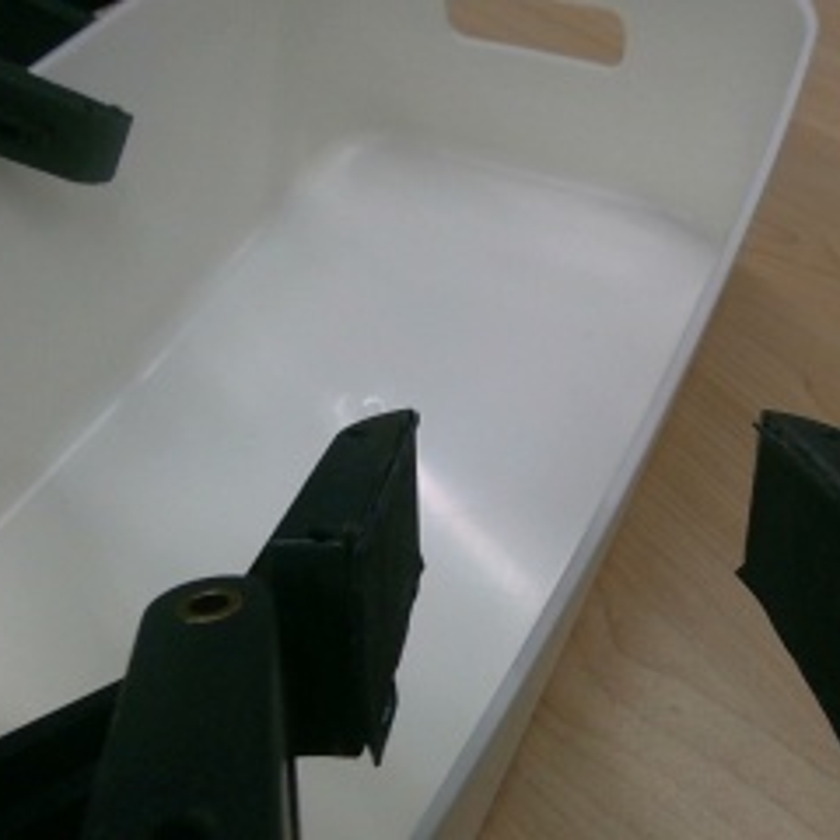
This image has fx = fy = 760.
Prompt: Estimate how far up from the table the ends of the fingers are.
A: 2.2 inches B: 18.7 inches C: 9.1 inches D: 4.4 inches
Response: D

